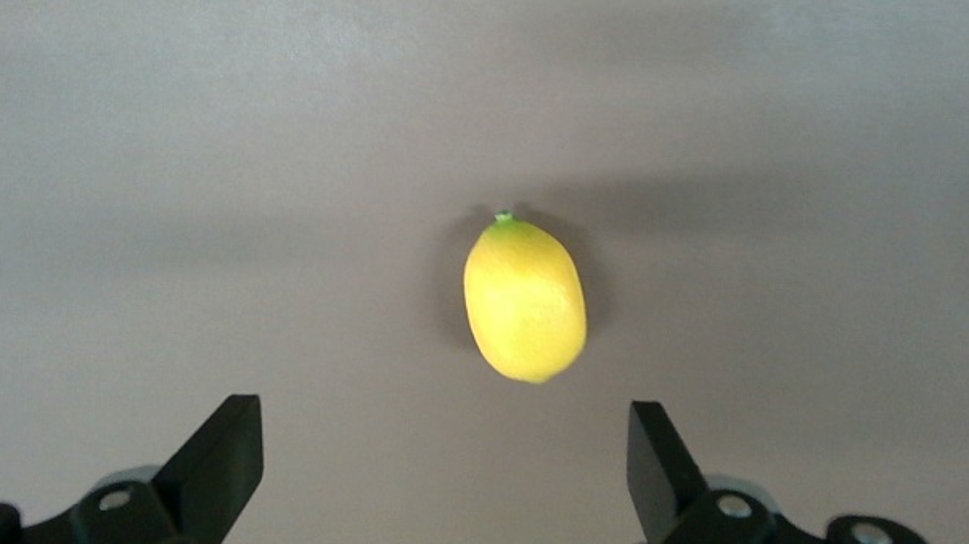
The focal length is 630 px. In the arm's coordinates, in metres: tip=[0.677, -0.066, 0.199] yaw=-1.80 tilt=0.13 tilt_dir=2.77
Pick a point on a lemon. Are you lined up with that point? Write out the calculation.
Lemon: at (521, 284)
Where the gripper would land: (471, 247)
Error right in the image ≈ 0.026 m
Error up in the image ≈ -0.013 m
Image right, in the arm's axes = (cos(yaw), sin(yaw)) = (cos(-1.80), sin(-1.80)) = (-0.227, -0.974)
Image up, in the arm's axes = (-sin(yaw), cos(yaw)) = (0.974, -0.227)
Move = error right × image right + error up × image up = 0.026 × (-0.227, -0.974) + (-0.013) × (0.974, -0.227) = (-0.019, -0.022) m
Goal = tip + move = (0.677, -0.066) + (-0.019, -0.022) = (0.658, -0.088) m
Length of the move = √((-0.019)² + (-0.022)²) = 0.029 m
Lined up (within 0.02 m)? 0.029 ≥ 0.02, so no
